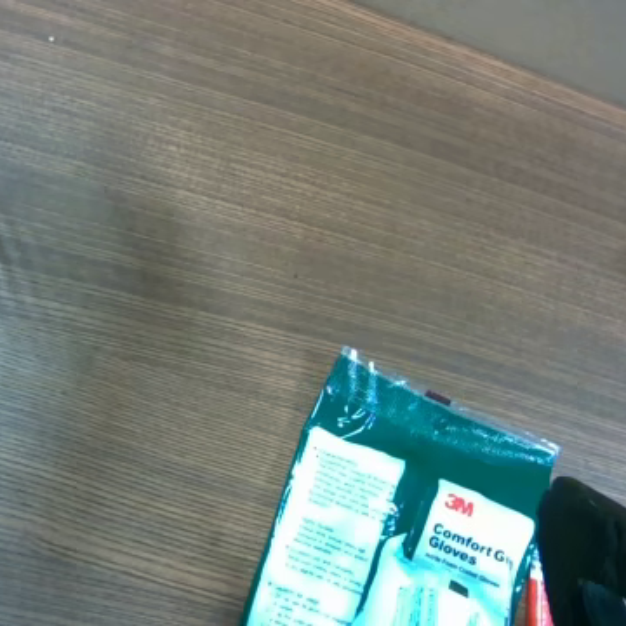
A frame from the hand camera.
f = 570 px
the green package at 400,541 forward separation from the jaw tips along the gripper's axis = 13 centimetres
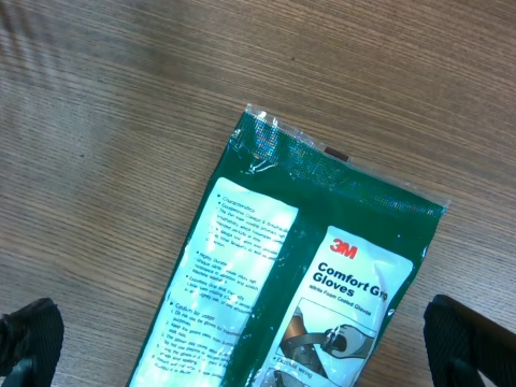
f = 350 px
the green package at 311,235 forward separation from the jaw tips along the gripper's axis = 11 centimetres
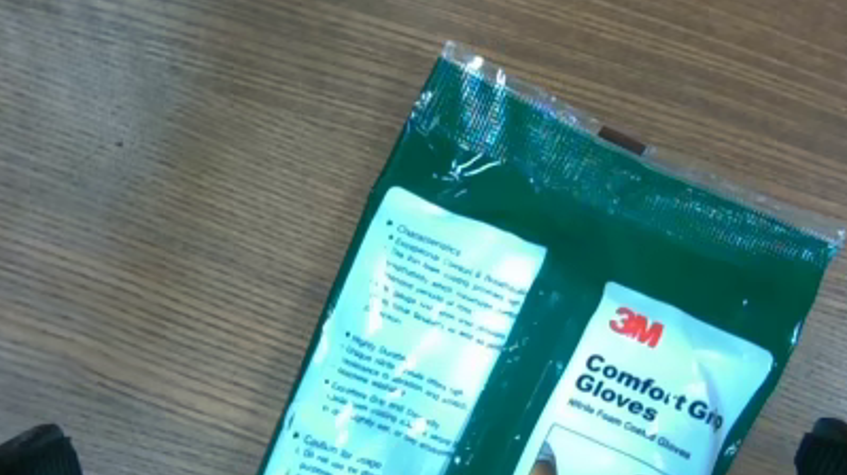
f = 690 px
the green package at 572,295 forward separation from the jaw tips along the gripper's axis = 11 centimetres
